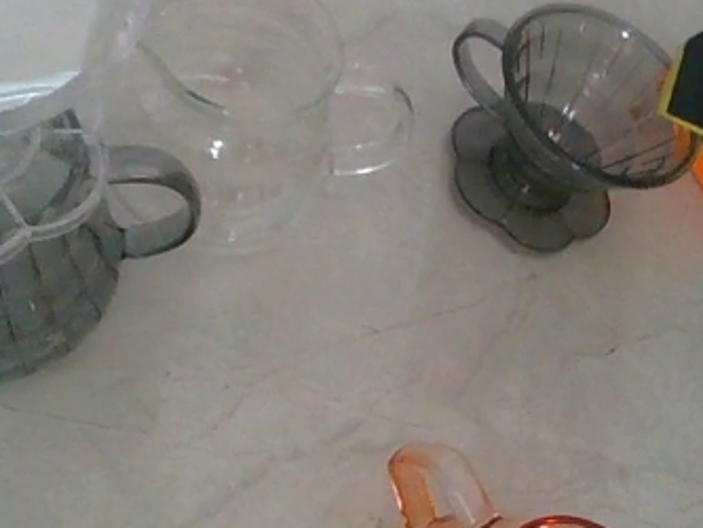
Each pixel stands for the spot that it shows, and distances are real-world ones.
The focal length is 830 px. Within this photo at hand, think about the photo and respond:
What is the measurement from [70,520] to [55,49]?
7.61 inches

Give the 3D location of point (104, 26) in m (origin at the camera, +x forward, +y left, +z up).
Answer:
(0.199, 0.060, 0.057)

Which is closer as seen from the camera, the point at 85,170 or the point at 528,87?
the point at 85,170

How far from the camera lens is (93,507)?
0.316 metres

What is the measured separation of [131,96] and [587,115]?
0.236 meters

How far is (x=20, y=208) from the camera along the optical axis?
25.7 cm

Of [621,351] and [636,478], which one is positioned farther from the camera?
[621,351]

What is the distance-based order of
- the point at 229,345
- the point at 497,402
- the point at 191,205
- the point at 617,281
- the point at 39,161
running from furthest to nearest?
the point at 617,281 → the point at 497,402 → the point at 229,345 → the point at 191,205 → the point at 39,161

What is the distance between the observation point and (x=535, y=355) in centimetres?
40.7

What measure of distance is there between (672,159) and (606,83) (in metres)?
0.063

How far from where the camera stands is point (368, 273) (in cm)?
40.1

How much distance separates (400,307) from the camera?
0.397 m

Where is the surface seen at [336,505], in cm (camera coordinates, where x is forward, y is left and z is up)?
(34.5, 0.6, -10.0)

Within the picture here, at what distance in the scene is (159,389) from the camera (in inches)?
13.57

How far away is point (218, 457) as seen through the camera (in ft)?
1.113

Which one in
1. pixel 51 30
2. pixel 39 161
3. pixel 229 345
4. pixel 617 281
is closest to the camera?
pixel 51 30

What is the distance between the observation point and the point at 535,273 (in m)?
0.431

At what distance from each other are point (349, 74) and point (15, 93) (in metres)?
0.284

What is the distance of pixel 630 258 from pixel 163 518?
281mm

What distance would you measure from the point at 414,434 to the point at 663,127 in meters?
0.193

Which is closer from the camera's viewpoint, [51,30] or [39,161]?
[51,30]

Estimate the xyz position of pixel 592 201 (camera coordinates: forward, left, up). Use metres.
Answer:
(0.450, -0.131, 0.034)

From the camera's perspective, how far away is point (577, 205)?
0.446 m
